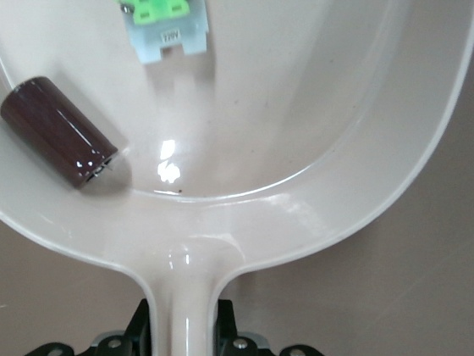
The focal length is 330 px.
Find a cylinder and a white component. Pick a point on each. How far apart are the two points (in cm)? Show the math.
Cylinder: pixel (59, 131), depth ≈ 16.3 cm
White component: pixel (165, 30), depth ≈ 15.9 cm
Difference across the image ≈ 7.2 cm
Depth difference = 16.3 - 15.9 = 0.4 cm
Distance = √(difference across the image² + depth difference²) = √(7.2² + 0.4²) = 7.2 cm
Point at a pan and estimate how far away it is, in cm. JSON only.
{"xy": [288, 127], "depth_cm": 16.9}
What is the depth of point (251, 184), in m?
0.177
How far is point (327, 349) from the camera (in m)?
0.268
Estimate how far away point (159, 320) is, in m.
0.134
